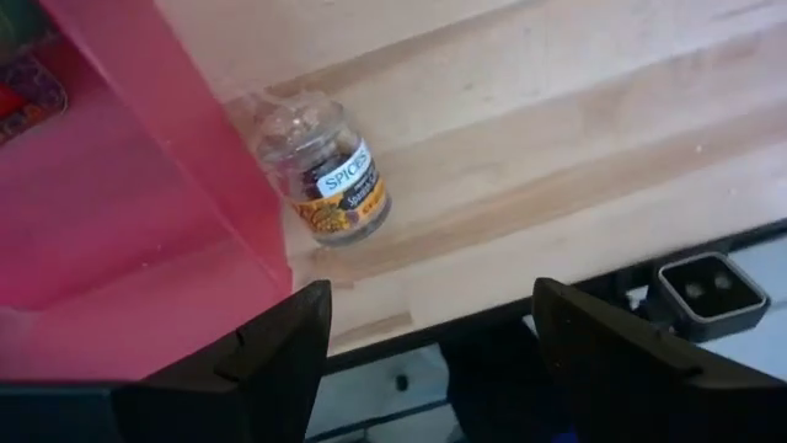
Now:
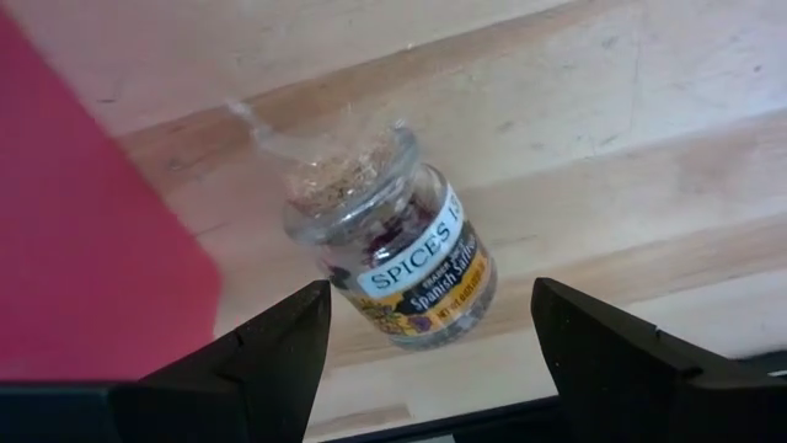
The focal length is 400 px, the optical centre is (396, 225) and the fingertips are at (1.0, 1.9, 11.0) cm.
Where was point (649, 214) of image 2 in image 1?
[566, 145]
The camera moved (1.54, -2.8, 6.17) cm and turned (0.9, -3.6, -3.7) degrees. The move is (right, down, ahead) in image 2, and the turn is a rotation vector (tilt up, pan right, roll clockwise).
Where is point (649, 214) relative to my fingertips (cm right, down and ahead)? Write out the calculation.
In image 1: (566, 145)
Lens distortion: small
With the camera's turn undone = (566, 145) rotated by (-0.9, 3.6, 3.7) degrees = (601, 161)
Parallax in y = 161 - 214 = -53 px
Pixels from centre = 161 - 225 = -64 px
Depth = (focal length × move down - pixels from centre × move ahead) / parallax = (400 × (-2.8) - (-64) × 6.17) / (-53) = (-1120 - (-394.88)) / (-53) = -725.12 / (-53) = 13.7 cm
Right of the camera = (x - centre x) × depth / focal length = (649 - 396) × 13.7 / 400 = 8.7 cm
Down from the camera = (y - centre y) × depth / focal length = (214 - 225) × 13.7 / 400 = -0.4 cm
From the fingertips = (right, down, depth) - fingertips = (8.7, -0.4, 13.7) - (1.0, 1.9, 11.0) = (7.7, -2.3, 2.7) cm
Would the fingertips close on that exact spot? no
